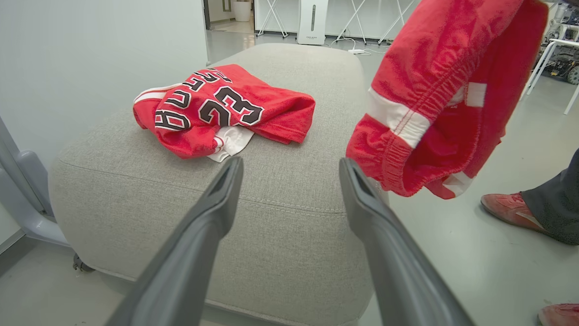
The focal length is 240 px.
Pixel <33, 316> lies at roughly 438 mm from the camera.
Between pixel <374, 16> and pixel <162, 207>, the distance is 3558 mm.
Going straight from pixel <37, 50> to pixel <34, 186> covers 313 mm.
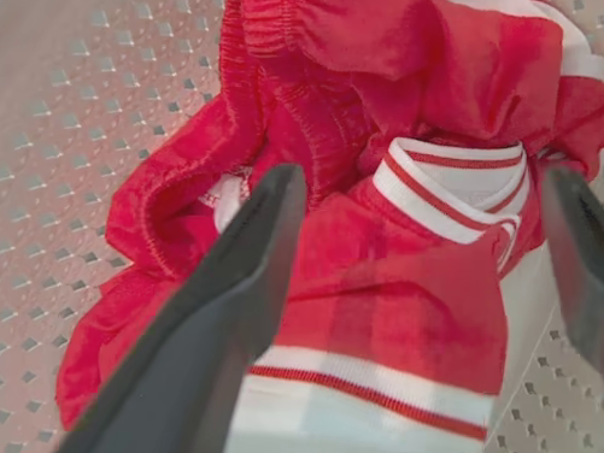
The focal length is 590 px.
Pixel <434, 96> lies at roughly 203 mm from the camera.
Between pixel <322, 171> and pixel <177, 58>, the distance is 85 mm.
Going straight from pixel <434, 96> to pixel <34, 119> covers 139 mm.
